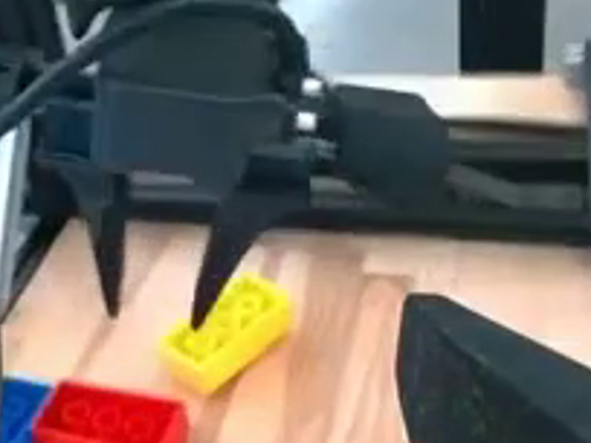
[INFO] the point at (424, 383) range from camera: 10 centimeters
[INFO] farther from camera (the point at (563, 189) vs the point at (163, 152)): the point at (563, 189)
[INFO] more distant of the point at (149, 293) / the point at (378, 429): the point at (149, 293)
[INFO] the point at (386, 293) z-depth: 50 centimeters
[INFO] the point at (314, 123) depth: 33 centimeters
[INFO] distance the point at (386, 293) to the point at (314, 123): 18 centimeters
